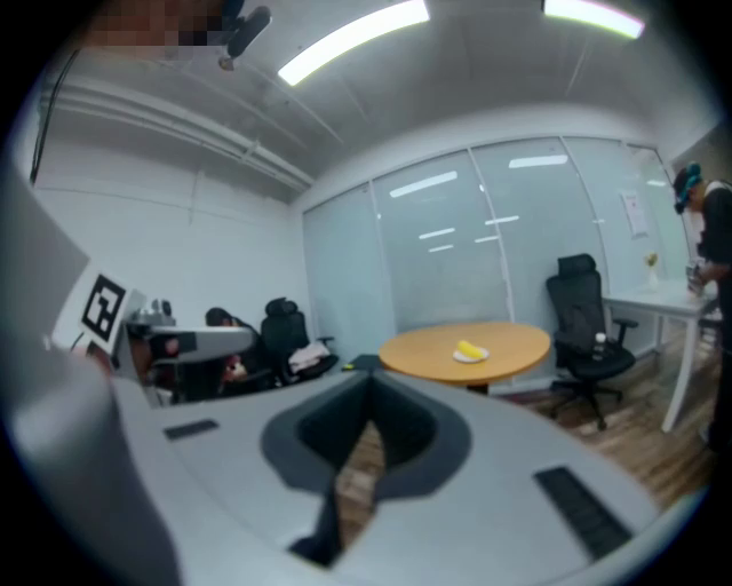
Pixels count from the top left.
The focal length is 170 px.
Depth to pixel (302, 255), please. 7.3 ft
From the camera's point of view, is pixel (390, 346) or pixel (423, 229) farther away? Pixel (423, 229)
If I'm looking through this camera, how far away is pixel (461, 226)? 4.5 ft
